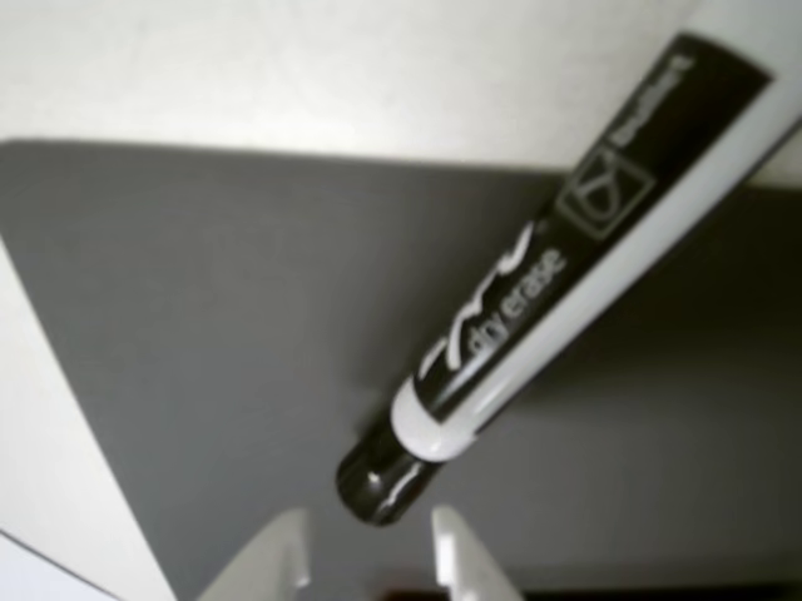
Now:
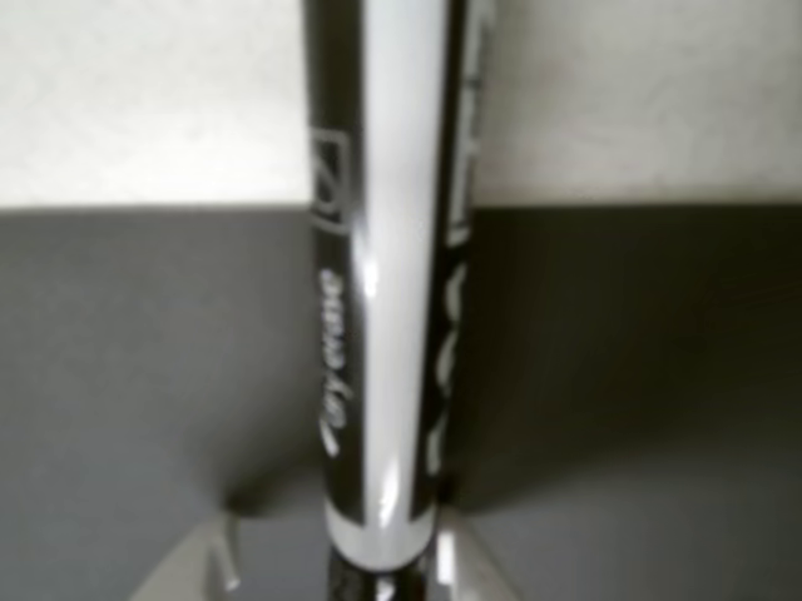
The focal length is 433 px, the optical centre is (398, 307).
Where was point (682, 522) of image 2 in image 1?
[763, 484]
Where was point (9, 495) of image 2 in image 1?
[172, 383]
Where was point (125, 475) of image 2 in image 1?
[277, 375]
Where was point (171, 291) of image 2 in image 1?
[350, 223]
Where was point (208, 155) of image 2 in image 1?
[410, 105]
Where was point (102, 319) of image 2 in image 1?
[287, 242]
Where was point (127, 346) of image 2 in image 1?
[303, 267]
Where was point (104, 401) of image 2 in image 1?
[274, 311]
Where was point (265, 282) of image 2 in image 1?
[432, 223]
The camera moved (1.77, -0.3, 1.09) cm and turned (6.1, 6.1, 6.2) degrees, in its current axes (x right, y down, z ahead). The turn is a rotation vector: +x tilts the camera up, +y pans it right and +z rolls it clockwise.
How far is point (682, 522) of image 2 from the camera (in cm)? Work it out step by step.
In image 1: (763, 484)
Lens distortion: small
With the camera's turn undone = (763, 484) rotated by (-6.1, -6.1, -6.2) degrees = (722, 486)
Parallax in x = 722 - 682 = 40 px
Pixels from centre = 722 - 398 = 324 px
Depth = (focal length * move right - pixels from centre * move ahead) / parallax = (433 * 1.77 - 324 * 1.09) / 40 = (766.41 - 353.16) / 40 = 413.25 / 40 = 10.3 cm
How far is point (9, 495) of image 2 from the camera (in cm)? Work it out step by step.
In image 1: (172, 383)
Lens distortion: too large to triangulate
Estimated depth ~ 9.2 cm
